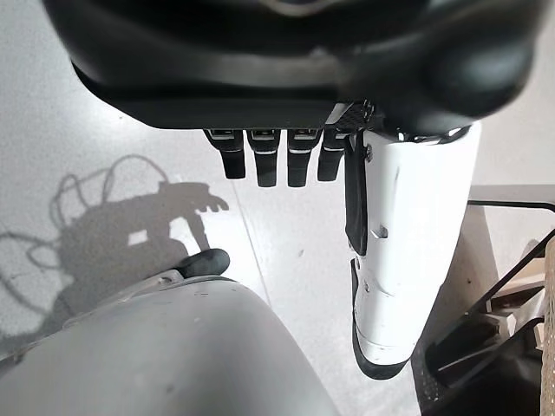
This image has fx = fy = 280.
Looking through the camera, the surface at x=536, y=230 is about 39 in away.
By my estimate, the surface at x=94, y=207 is 21 in from the camera.
In this image, the depth of the surface at x=68, y=277 is roughly 21 in.
The range from the camera to the surface at x=366, y=390 is 27 in.
The surface at x=29, y=334 sits 20 in from the camera.
The direct distance between the surface at x=536, y=230 and the surface at x=68, y=277 works out to 54 in.
The actual distance between the surface at x=37, y=42 and the surface at x=94, y=207 is close to 13 in.
